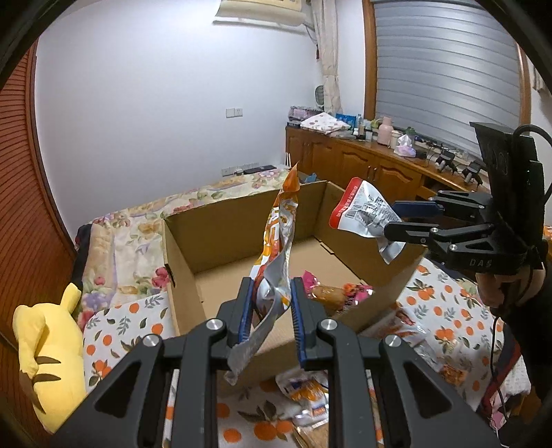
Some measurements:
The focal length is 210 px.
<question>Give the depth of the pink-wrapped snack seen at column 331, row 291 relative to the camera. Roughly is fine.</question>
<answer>about 30 cm</answer>
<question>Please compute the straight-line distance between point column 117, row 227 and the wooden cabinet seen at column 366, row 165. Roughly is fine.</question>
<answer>about 170 cm</answer>
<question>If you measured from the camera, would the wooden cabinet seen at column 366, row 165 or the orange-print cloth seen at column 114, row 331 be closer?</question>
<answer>the orange-print cloth</answer>
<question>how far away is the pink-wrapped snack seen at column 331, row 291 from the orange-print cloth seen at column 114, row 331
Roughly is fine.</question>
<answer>about 36 cm</answer>
